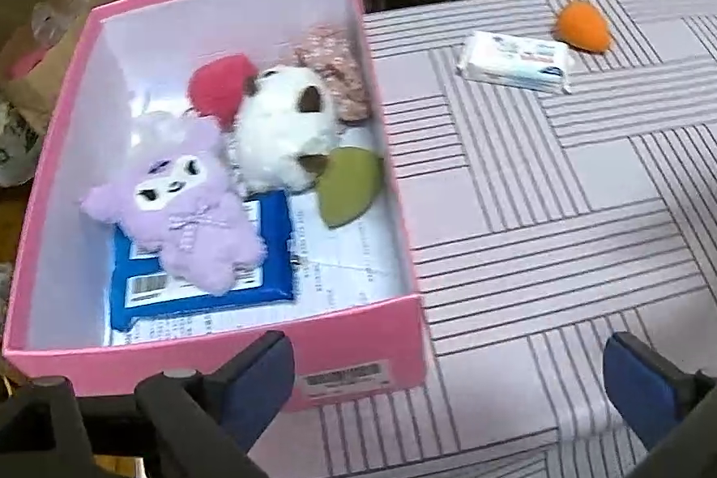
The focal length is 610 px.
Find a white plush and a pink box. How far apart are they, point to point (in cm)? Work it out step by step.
White plush: pixel (284, 130), depth ~ 36.9 cm
Pink box: pixel (141, 49), depth ~ 42.9 cm
Offset across the image ~ 15.9 cm
Depth offset = 42.9 - 36.9 = 6.0 cm
Distance = sqrt(offset across the image**2 + depth offset**2) = sqrt(15.9**2 + 6.0**2) = 17.0 cm
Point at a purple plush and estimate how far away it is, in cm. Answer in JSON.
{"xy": [177, 202], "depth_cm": 33.4}
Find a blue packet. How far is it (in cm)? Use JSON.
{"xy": [141, 290], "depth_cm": 34.2}
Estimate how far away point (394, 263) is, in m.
0.373
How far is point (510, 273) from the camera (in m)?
0.377
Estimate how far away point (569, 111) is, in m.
0.464
